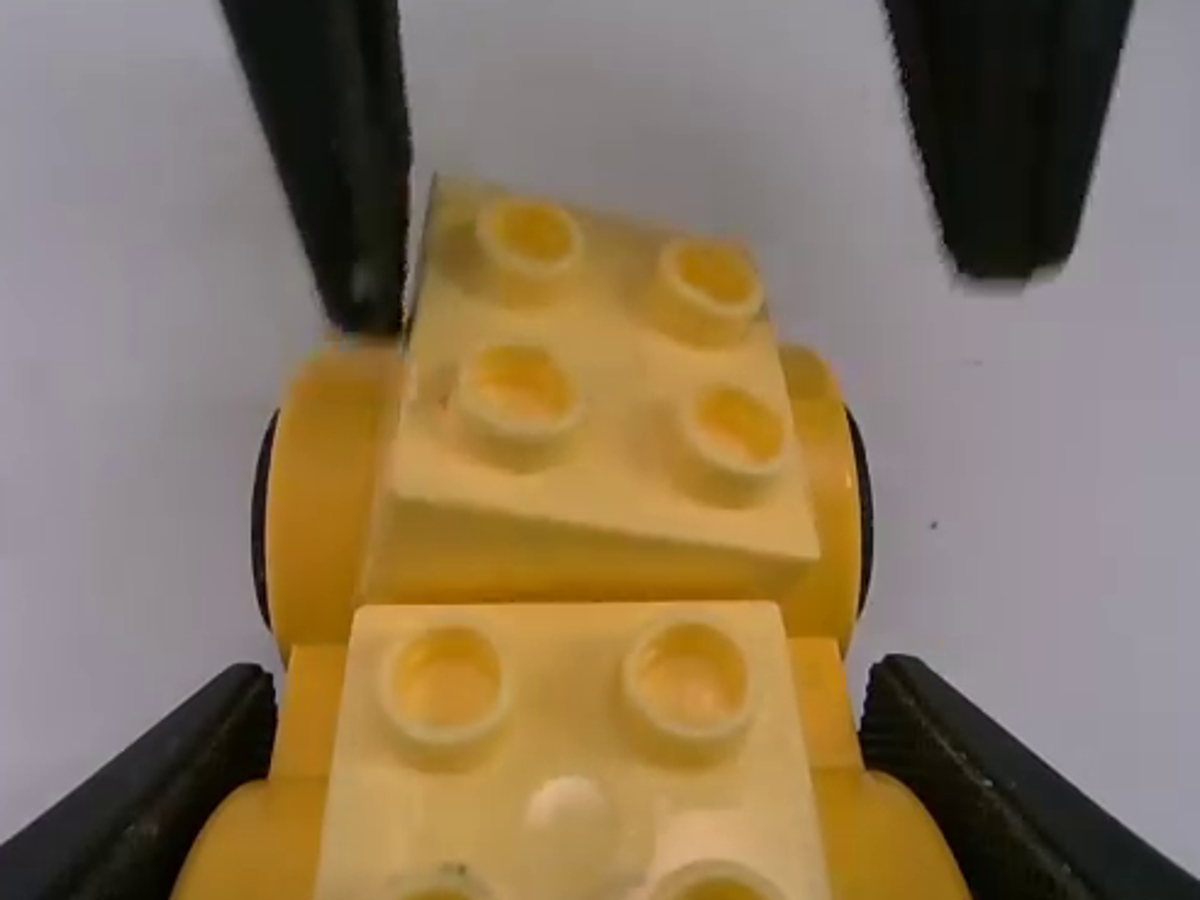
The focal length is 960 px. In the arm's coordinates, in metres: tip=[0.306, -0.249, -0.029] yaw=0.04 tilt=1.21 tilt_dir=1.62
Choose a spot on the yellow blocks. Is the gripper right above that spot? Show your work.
Yellow blocks: pixel (576, 823)
Going straight down, the gripper lands at: (579, 715)
Offset right in the image ≈ 0.000 m
Offset up in the image ≈ -0.020 m
Image right, in the arm's axes = (cos(yaw), sin(yaw)) = (cos(0.04), sin(0.04)) = (0.999, 0.040)
Image up, in the arm's axes = (-sin(yaw), cos(yaw)) = (-0.040, 0.999)
Move = offset right * image right + offset up * image up = 0.000 * (0.999, 0.040) + (-0.020) * (-0.040, 0.999) = (0.001, -0.020) m
Goal = tip + move = (0.306, -0.249) + (0.001, -0.020) = (0.307, -0.269) m
Length of the move = sqrt(0.001^2 + (-0.020)^2) = 0.02002 m
Lined up (within 0.02 m)? 0.02002 >= 0.02, so no
